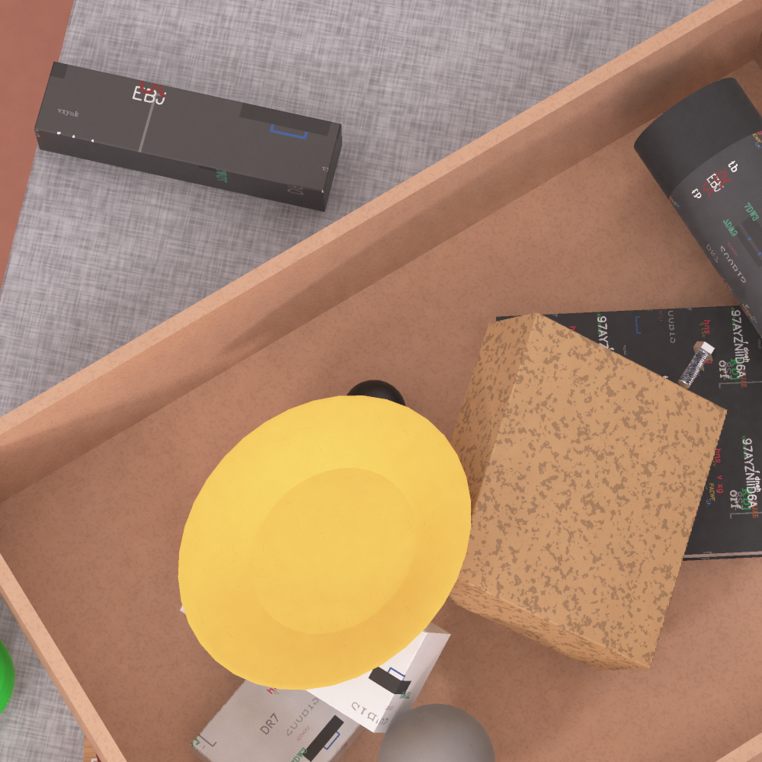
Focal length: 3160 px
The distance from the camera to the plate at pixel (324, 542) comes out to 1.84 m.
The vector from the point at (286, 589) to the box at pixel (275, 728) has a length of 0.10 m.
The scene depth at the point at (453, 724) is 1.82 m.
The estimated depth of the box at pixel (275, 728) from the camera is 1.88 m.
The scene depth at the point at (590, 517) is 1.85 m.
The straight-line distance between the plate at pixel (324, 542) and the point at (574, 337) is 0.19 m.
Measured from the camera, the point at (286, 589) is 1.83 m away.
The photo places the point at (185, 494) at a depth of 1.95 m.
